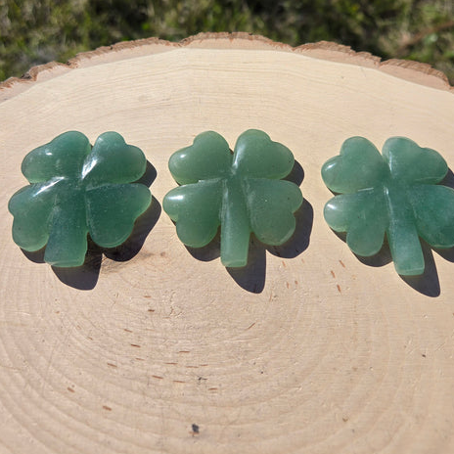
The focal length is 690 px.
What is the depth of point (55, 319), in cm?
22.7
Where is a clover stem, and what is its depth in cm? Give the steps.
Pixel: (403, 234)
Opposite edges: (393, 186), (411, 274)
Apparent size = √((411 - 393)² + (274 - 186)²) = 90 px
Real size ≈ 3.1 cm
Depth = focal length × real size / apparent size = 690 × 3.1 / 90 = 23.8 cm
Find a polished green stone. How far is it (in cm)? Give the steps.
Pixel: (78, 196)
Opposite edges: (18, 244), (140, 150)
Apparent size = √((140 - 18)² + (244 - 150)²) = 154 px
Real size ≈ 5.3 cm
Depth = focal length × real size / apparent size = 690 × 5.3 / 154 = 23.7 cm
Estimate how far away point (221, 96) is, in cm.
26.1
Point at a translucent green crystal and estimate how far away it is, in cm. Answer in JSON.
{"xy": [391, 200], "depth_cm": 24.3}
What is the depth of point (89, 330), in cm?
22.5
